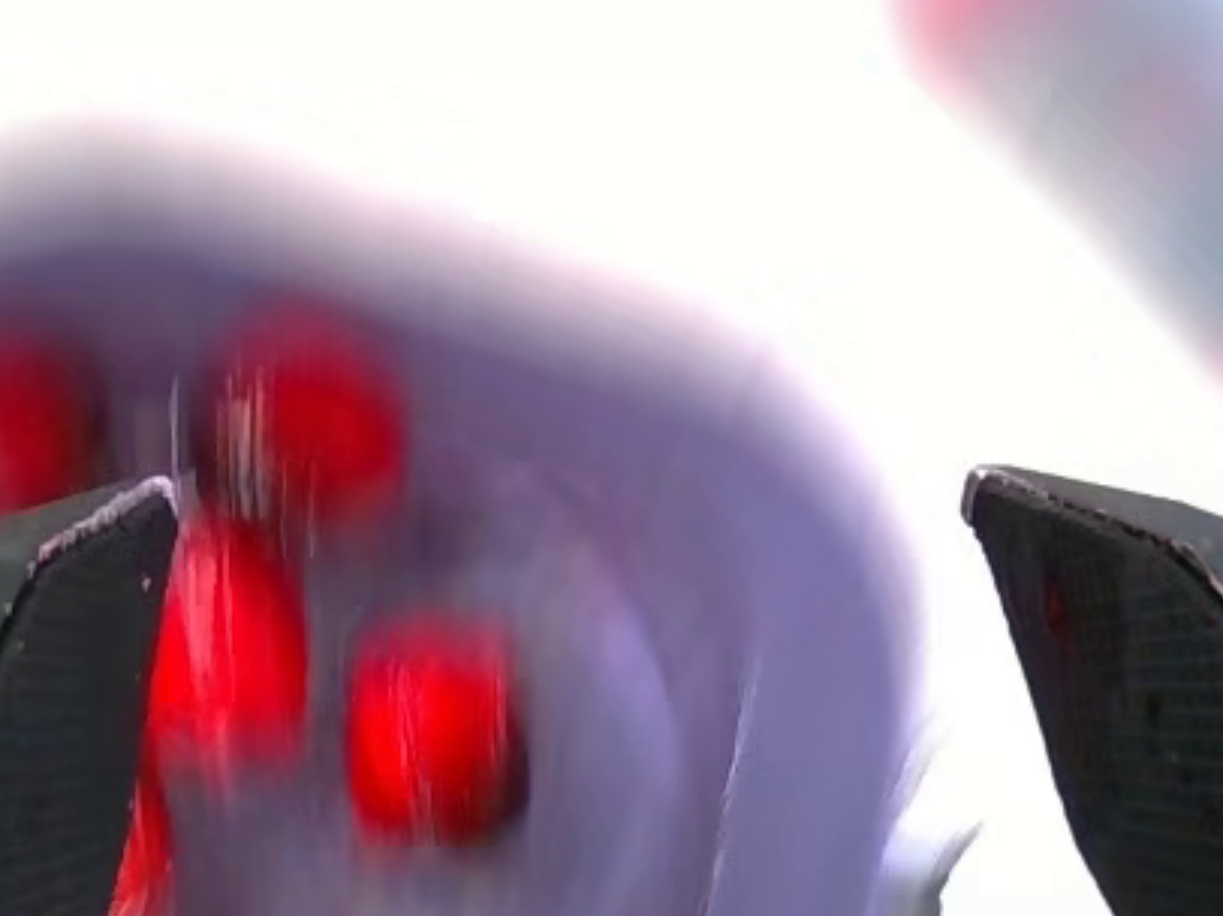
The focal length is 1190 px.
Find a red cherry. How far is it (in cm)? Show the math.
Pixel: (435, 757)
Endpoints: (435, 619), (435, 839)
Apparent size = 839 − 619 = 220 px
True size ≈ 3.2 cm
Distance from the camera = focal length × true size / apparent size = 1190 × 3.2 / 220 = 17.3 cm
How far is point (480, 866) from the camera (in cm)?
18.1
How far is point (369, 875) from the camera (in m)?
0.18
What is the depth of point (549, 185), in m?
0.23
